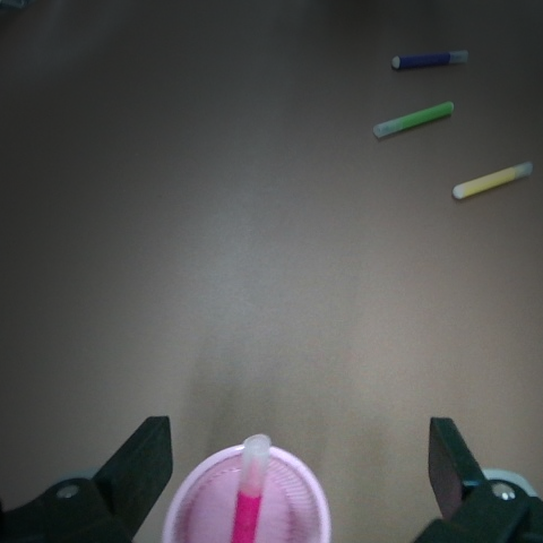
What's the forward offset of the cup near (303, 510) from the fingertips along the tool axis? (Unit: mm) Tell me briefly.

117 millimeters ahead.

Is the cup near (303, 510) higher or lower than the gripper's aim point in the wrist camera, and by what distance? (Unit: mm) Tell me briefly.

Looks like 104 millimeters down.

